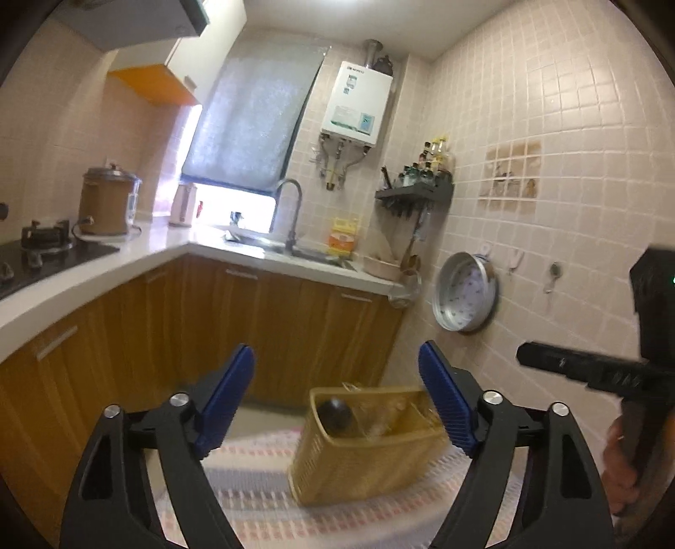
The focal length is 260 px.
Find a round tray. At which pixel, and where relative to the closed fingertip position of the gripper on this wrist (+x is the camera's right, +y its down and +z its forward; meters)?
[466, 296], offset (0.442, 0.023, 0.683)

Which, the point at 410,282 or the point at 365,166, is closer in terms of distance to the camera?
the point at 410,282

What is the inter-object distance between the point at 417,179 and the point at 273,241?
91.3 centimetres

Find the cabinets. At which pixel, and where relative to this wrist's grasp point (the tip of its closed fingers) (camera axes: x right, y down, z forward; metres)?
(270, 321), offset (-0.294, 0.149, 0.971)

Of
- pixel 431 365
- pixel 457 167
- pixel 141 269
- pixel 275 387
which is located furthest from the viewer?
pixel 275 387

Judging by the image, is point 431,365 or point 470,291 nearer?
point 431,365

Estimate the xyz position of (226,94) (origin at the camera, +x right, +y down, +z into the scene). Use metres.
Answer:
(-0.718, -1.196, 1.255)

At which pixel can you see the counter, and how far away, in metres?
(139, 258), 0.575 metres

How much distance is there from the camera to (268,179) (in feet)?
4.834

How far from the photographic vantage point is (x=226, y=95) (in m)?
1.255

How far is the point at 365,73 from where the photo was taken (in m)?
1.247

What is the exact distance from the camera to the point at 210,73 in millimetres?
925

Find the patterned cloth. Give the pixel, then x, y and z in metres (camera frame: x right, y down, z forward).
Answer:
(261,469), at (-0.096, 0.240, 0.254)

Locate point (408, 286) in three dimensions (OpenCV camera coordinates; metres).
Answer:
(0.308, 0.033, 1.106)

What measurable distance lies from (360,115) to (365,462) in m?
1.613

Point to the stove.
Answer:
[46,254]

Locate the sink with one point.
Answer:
[303, 251]

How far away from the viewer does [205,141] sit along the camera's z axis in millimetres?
1318

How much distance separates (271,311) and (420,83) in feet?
5.481

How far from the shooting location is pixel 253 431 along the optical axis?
1.074m

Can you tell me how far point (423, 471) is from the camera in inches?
10.45

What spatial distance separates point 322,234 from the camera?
1.614 metres

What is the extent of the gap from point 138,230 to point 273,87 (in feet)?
3.926
